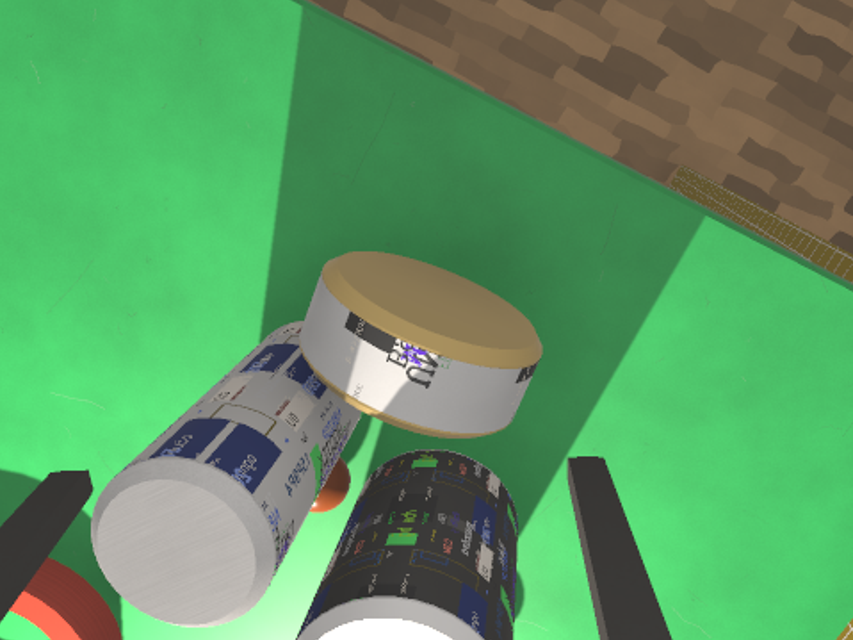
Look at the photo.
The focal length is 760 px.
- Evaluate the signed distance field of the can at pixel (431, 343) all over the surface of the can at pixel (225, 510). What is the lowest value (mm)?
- 7mm
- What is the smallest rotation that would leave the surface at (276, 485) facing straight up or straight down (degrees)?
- 90 degrees
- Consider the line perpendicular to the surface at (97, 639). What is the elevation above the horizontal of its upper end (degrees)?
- 0 degrees
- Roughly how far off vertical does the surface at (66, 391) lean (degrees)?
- 90 degrees
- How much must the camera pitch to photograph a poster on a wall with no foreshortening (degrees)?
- 71 degrees
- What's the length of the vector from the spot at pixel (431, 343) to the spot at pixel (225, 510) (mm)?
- 77mm
